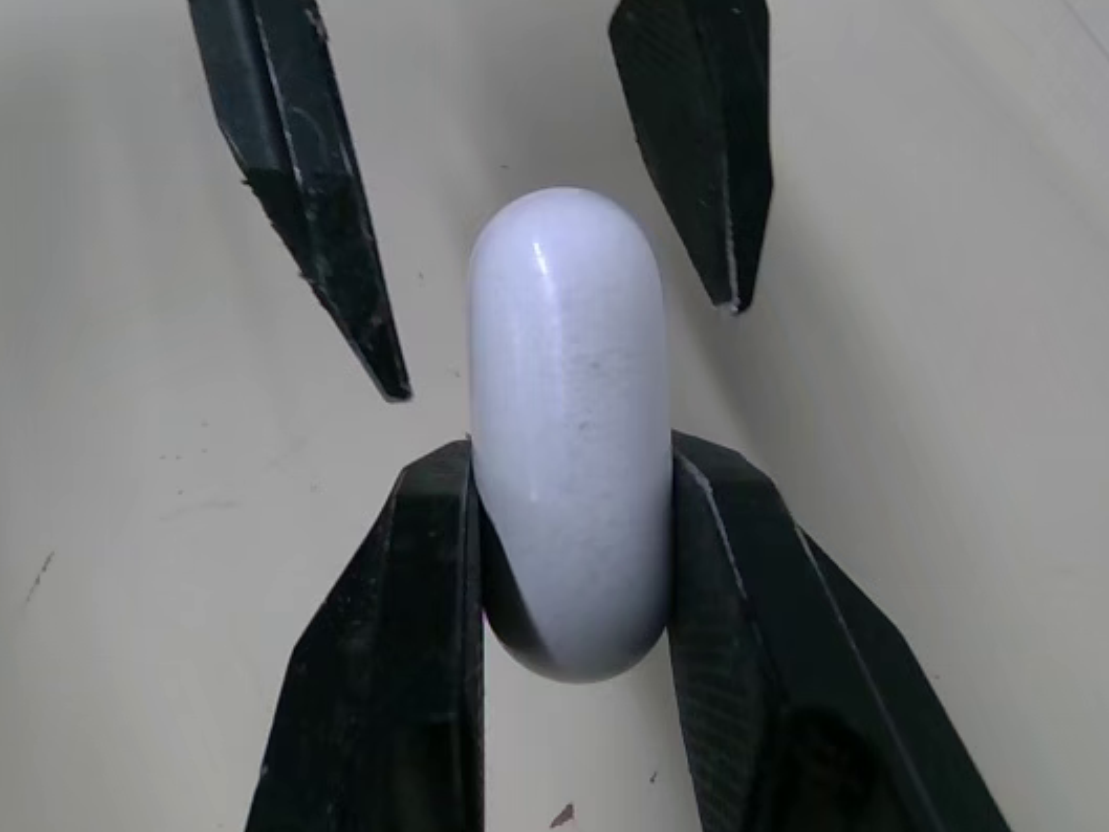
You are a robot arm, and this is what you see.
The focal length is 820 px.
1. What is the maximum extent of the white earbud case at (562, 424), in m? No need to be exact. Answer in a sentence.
Judging from the image, the white earbud case at (562, 424) is about 0.05 meters long.
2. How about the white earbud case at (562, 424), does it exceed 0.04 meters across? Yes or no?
no
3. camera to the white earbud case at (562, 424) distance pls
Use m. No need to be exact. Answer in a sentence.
Looking through the camera, the white earbud case at (562, 424) is about 0.08 meters away.
